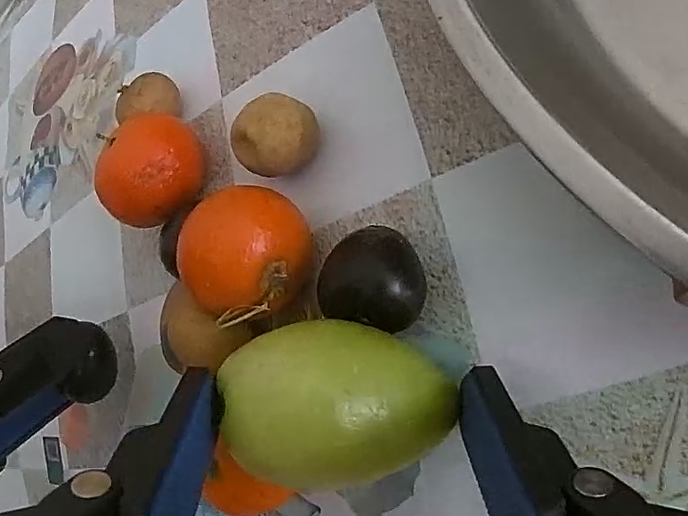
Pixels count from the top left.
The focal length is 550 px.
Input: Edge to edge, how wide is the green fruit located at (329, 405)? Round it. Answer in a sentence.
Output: The width of the green fruit located at (329, 405) is 5 centimetres.
